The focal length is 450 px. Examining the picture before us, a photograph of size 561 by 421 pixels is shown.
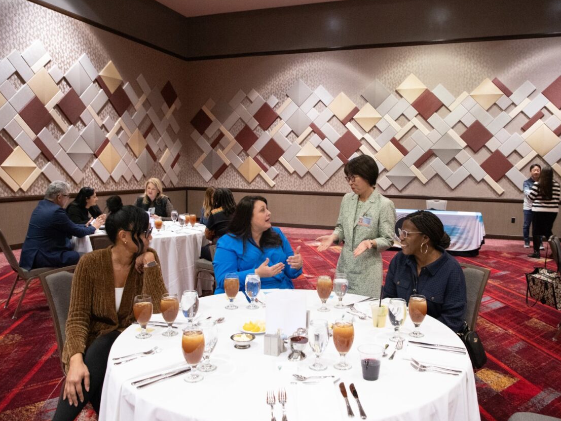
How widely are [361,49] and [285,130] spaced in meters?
2.08

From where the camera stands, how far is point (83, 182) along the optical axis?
287 inches

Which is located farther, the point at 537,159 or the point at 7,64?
the point at 537,159

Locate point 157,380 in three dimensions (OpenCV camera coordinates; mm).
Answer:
(-347, 479, 1274)

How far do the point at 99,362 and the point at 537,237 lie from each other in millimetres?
6298

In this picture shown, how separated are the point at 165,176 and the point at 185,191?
0.73 meters

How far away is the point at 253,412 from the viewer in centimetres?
111

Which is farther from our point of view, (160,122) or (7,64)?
(160,122)

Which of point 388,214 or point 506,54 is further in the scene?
point 506,54

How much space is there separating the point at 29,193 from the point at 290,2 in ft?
18.6

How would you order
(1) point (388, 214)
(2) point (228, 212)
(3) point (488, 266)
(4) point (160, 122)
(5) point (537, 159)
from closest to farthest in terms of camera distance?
1. (1) point (388, 214)
2. (2) point (228, 212)
3. (3) point (488, 266)
4. (5) point (537, 159)
5. (4) point (160, 122)

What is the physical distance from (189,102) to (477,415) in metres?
9.21

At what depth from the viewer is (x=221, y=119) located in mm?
9401

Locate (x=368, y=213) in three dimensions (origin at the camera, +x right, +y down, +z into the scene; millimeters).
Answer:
(547, 21, 2747)

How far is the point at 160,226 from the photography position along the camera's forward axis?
428cm

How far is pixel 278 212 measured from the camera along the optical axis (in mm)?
9158

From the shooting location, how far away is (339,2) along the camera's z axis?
8.42 meters

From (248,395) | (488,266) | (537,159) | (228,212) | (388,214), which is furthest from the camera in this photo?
(537,159)

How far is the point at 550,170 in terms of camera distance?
6.28 meters

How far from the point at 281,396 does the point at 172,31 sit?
928cm

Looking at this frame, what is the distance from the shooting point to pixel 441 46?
7.91 meters

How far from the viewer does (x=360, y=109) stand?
841cm

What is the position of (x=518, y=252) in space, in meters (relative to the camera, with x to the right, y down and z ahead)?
(3.64, 0.64, 6.67)
